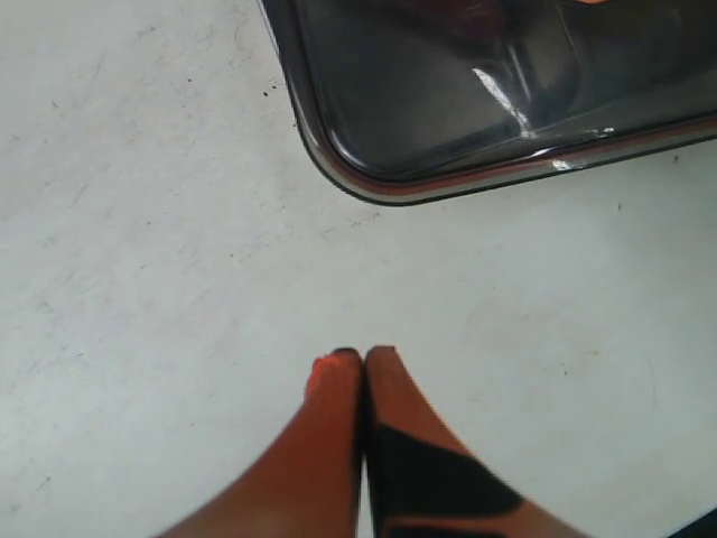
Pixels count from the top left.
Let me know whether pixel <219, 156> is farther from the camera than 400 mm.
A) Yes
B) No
B
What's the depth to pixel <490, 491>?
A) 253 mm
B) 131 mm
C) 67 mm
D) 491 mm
C
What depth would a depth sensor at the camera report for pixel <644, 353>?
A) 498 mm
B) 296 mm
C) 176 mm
B
